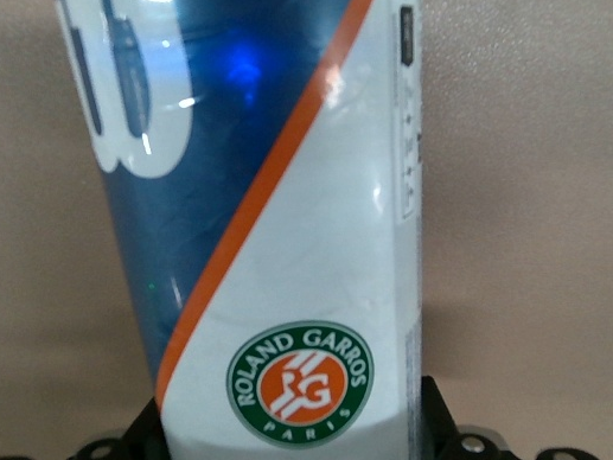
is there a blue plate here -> no
Which of the surface at (57, 355) and the can at (275, 236) is at the front, depth-wise? Write 'can't see it' for anything that's not in the picture. -> the can at (275, 236)
